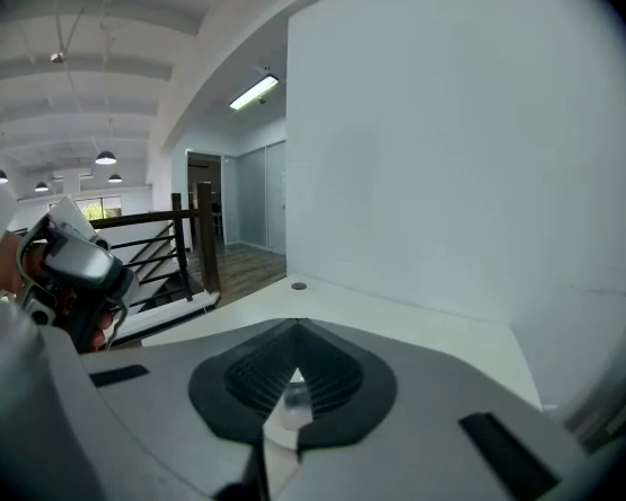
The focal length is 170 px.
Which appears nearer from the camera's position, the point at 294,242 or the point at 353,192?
the point at 353,192

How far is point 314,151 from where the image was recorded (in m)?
0.615

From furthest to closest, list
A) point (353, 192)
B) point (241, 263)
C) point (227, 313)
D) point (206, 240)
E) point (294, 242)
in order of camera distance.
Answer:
point (241, 263)
point (206, 240)
point (294, 242)
point (353, 192)
point (227, 313)

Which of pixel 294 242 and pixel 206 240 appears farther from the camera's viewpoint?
pixel 206 240

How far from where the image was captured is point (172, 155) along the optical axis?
9.088 ft

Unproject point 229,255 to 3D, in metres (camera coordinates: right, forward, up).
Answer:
(-1.995, 3.803, -0.144)

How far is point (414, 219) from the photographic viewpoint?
0.476m

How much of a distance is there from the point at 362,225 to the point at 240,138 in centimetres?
477.2

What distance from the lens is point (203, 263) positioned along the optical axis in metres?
1.592

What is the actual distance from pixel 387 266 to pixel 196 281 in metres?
2.864

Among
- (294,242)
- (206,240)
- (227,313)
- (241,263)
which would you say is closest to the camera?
(227,313)

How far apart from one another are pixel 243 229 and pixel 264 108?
3.304 metres

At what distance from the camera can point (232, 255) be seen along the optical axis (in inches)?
150.02

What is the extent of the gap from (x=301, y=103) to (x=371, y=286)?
2.645 ft

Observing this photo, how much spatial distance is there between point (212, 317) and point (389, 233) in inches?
24.01

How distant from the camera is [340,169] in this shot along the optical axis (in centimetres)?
57.6

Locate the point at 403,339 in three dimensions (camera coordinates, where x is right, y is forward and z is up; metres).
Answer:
(0.233, 0.394, -0.230)

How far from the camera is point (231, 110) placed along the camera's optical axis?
10.149ft

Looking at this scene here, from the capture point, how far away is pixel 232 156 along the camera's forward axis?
3931 millimetres

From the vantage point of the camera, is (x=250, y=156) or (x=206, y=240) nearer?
(x=206, y=240)

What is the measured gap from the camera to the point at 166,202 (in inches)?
135.05

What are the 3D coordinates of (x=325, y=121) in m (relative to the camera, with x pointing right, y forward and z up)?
(0.055, 0.551, 0.495)

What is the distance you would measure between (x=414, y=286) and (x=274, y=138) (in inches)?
151.82
